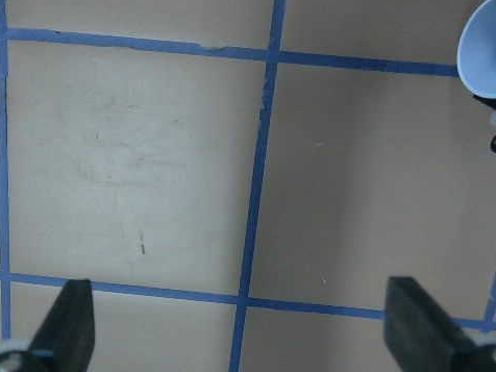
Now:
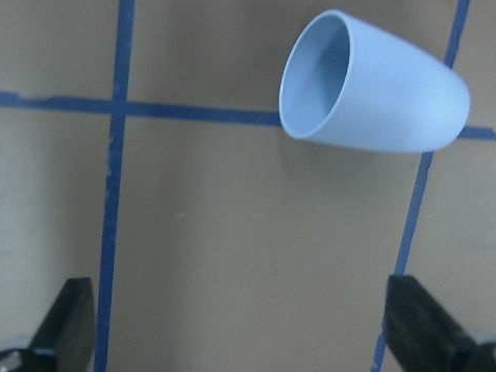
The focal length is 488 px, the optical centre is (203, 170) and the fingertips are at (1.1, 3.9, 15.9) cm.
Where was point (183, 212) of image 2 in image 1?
[321, 141]
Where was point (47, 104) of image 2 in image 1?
[219, 53]
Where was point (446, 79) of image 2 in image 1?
out of view
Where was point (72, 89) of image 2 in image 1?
[238, 41]
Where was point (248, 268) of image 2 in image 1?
[374, 194]
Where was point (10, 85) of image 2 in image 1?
[194, 39]
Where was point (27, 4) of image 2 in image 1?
out of view
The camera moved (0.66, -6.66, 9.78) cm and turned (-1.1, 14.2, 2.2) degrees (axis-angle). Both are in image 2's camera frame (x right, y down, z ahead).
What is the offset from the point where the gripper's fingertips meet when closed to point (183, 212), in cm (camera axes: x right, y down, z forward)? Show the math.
Match in image 1: (321, 141)
Lens distortion: small
With the camera's turn undone = (321, 141) rotated by (1.1, -14.2, -2.2) degrees = (197, 130)
Disparity in y = 130 − 212 = -82 px
Pixels from centre = 130 − 170 = -40 px
Depth = (focal length × move down − pixels from centre × move ahead) ÷ disparity = (488 × (-6.66) − (-40) × 9.78) ÷ (-82) = (-3250.08 − (-391.2)) ÷ (-82) = -2858.88 ÷ (-82) = 34.9 cm
Right of the camera = (x − centre x) × depth ÷ focal length = (183 − 203) × 34.9 ÷ 488 = -1.4 cm
Down from the camera = (y − centre y) × depth ÷ focal length = (212 − 170) × 34.9 ÷ 488 = 3.0 cm
From the fingertips = (right, down, depth) − fingertips = (-1.4, 3.0, 34.9) − (1.1, 3.9, 15.9) = (-2.5, -0.9, 19.0) cm
Between the fingers? no
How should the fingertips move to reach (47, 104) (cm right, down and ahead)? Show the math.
Match in image 1: (219, 53)
Lens distortion: small
With the camera's turn undone = (219, 53) rotated by (1.1, -14.2, -2.2) degrees = (91, 42)
Disparity in y = 42 − 104 = -62 px
Pixels from centre = 42 − 170 = -128 px
Depth = (focal length × move down − pixels from centre × move ahead) ÷ disparity = (488 × (-6.66) − (-128) × 9.78) ÷ (-62) = (-3250.08 − (-1251.84)) ÷ (-62) = -1998.24 ÷ (-62) = 32.2 cm
Right of the camera = (x − centre x) × depth ÷ focal length = (47 − 203) × 32.2 ÷ 488 = -10.3 cm
Down from the camera = (y − centre y) × depth ÷ focal length = (104 − 170) × 32.2 ÷ 488 = -4.4 cm
From the fingertips = (right, down, depth) − fingertips = (-10.3, -4.4, 32.2) − (1.1, 3.9, 15.9) = (-11.4, -8.3, 16.3) cm
Between the fingers? no
